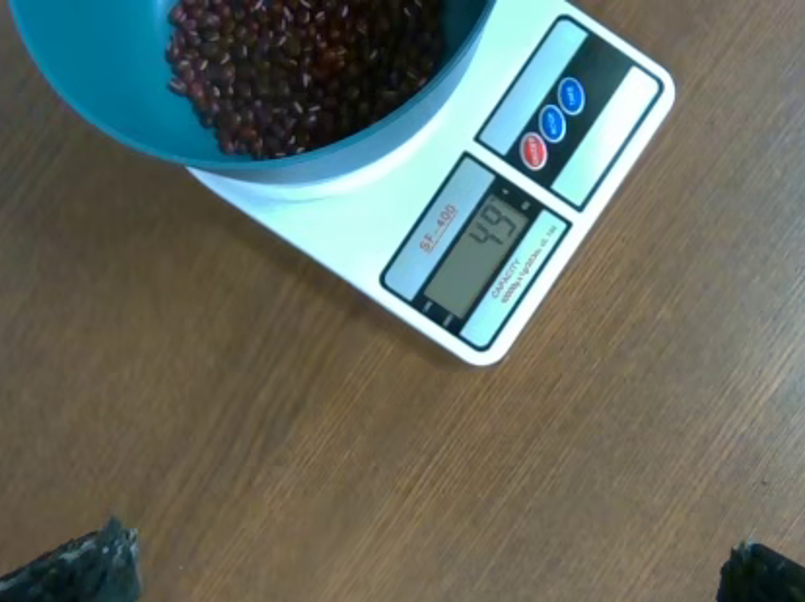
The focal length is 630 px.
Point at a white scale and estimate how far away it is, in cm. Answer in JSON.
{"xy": [452, 224], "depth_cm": 27.0}
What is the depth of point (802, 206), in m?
0.278
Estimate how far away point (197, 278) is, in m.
0.299
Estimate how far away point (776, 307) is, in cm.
27.5
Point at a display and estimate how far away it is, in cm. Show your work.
Location: (487, 241)
Edges: (443, 305), (509, 207)
Size in the image = √((509 - 443)² + (305 - 207)²) = 118 px
True size ≈ 5.1 cm
Distance = focal length · true size / size in the image = 630 · 5.1 / 118 = 27.2 cm
